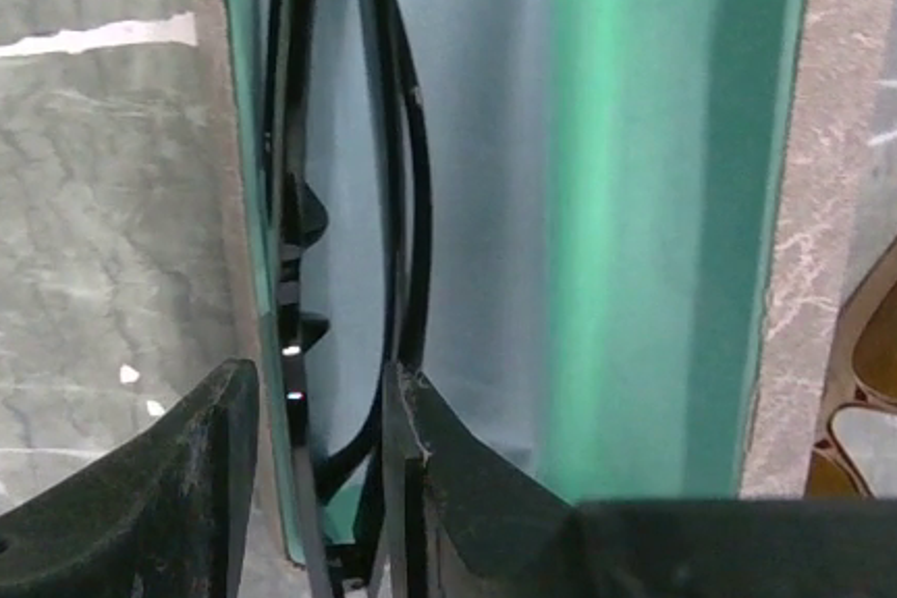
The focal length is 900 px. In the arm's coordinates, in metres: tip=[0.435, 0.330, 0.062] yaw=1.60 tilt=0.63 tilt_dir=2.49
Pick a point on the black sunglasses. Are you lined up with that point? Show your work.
Black sunglasses: pixel (297, 262)
Where the gripper would land, going straight down: (281, 333)
Gap right in the image ≈ 0.004 m
Gap up in the image ≈ 0.013 m
Image right, in the arm's axes = (cos(yaw), sin(yaw)) = (cos(1.60), sin(1.60)) = (-0.029, 1.000)
Image up, in the arm's axes = (-sin(yaw), cos(yaw)) = (-1.000, -0.029)
Move = gap right × image right + gap up × image up = 0.004 × (-0.029, 1.000) + 0.013 × (-1.000, -0.029) = (-0.013, 0.004) m
Goal = tip + move = (0.435, 0.330) + (-0.013, 0.004) = (0.422, 0.334) m
Distance to move = √((-0.013)² + 0.004²) = 0.014 m
Lined up (within 0.02 m)? 0.014 < 0.02, so yes
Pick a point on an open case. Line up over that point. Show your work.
Open case: pixel (684, 86)
Where the gripper would land, going straight down: (281, 333)
Gap right in the image ≈ 0.071 m
Gap up in the image ≈ 0.043 m
Image right, in the arm's axes = (cos(yaw), sin(yaw)) = (cos(1.60), sin(1.60)) = (-0.029, 1.000)
Image up, in the arm's axes = (-sin(yaw), cos(yaw)) = (-1.000, -0.029)
Move = gap right × image right + gap up × image up = 0.071 × (-0.029, 1.000) + 0.043 × (-1.000, -0.029) = (-0.045, 0.070) m
Goal = tip + move = (0.435, 0.330) + (-0.045, 0.070) = (0.390, 0.400) m
Distance to move = √((-0.045)² + 0.070²) = 0.083 m
Lined up before moving (within 0.02 m)? 0.083 ≥ 0.02, so no
